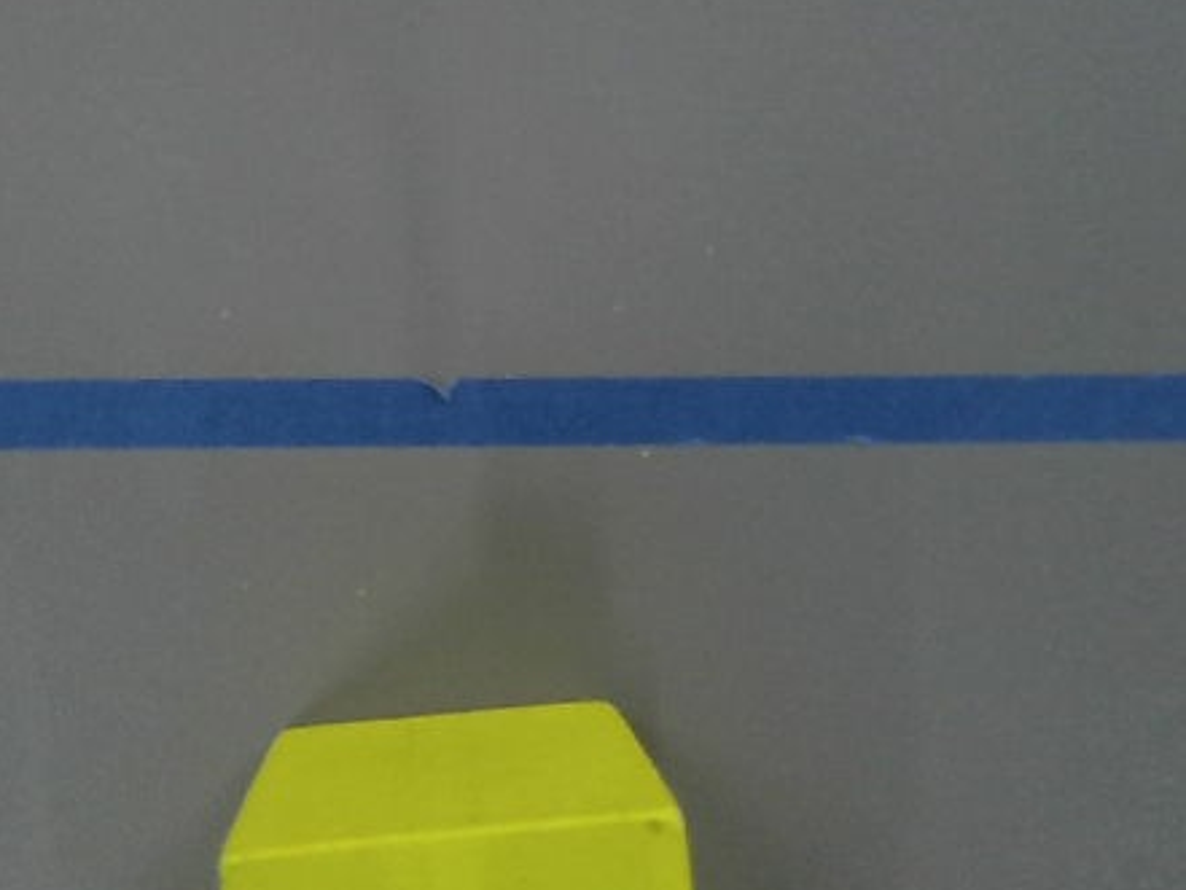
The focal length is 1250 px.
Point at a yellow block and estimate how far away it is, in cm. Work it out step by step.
Position in the image: (496, 840)
Opposite edges: (229, 837), (684, 837)
Apparent size = 684 − 229 = 455 px
Real size ≈ 5.0 cm
Distance from the camera = focal length × real size / apparent size = 1250 × 5.0 / 455 = 13.7 cm
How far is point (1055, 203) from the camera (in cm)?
18.2
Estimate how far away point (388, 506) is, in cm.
18.0
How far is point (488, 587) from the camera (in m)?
0.180
